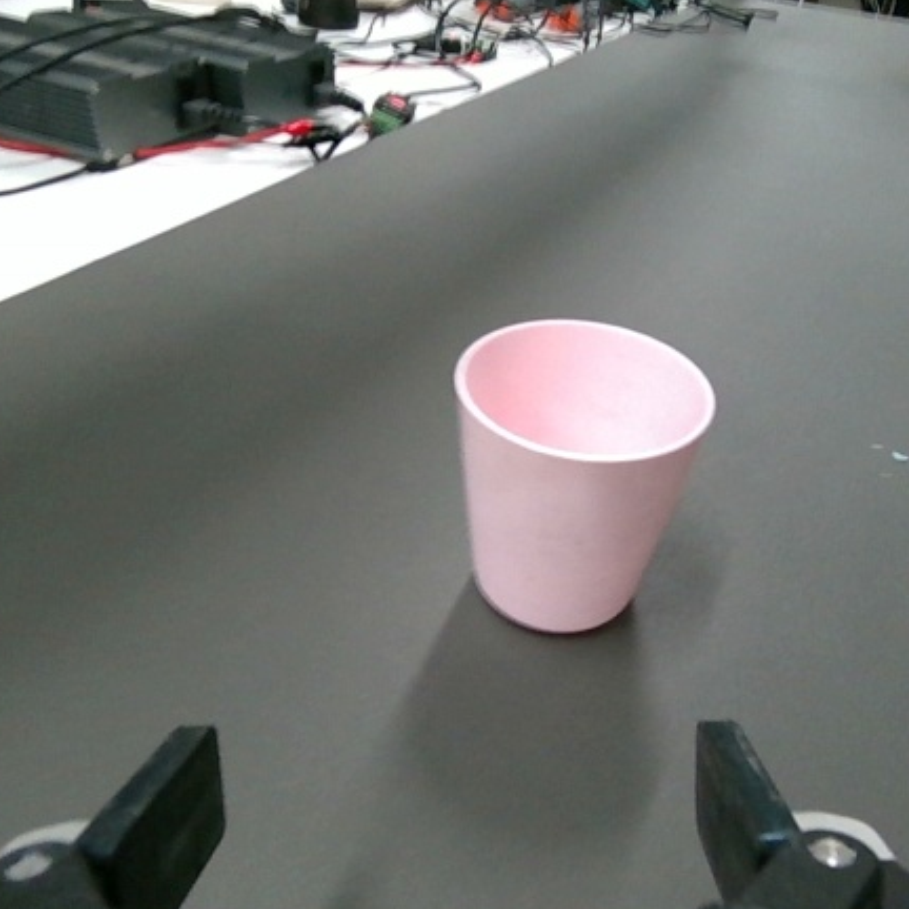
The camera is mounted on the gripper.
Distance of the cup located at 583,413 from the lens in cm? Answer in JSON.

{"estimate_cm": 28.1}

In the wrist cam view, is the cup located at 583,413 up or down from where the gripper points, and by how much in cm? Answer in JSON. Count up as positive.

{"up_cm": 7.1}

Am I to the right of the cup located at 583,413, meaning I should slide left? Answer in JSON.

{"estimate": false}

